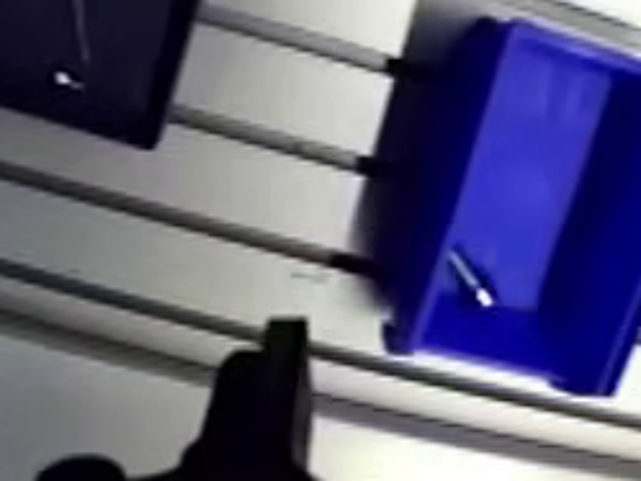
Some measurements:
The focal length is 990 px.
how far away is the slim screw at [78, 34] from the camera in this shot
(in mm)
Approximately 442 mm
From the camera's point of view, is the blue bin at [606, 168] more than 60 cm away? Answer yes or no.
No
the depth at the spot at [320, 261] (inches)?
Approximately 19.5 in
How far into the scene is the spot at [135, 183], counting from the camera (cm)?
Approximately 47.4 cm
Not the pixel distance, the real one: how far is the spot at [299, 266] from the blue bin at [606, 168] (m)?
Approximately 0.158 m
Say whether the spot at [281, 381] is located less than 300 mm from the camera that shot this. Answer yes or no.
Yes
